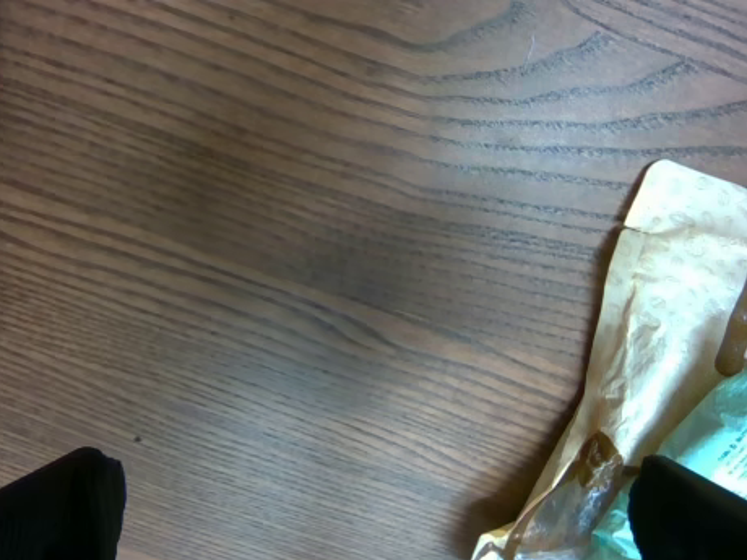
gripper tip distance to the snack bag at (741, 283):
169 millimetres
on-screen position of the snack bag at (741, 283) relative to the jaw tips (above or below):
above
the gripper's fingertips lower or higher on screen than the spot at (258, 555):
higher
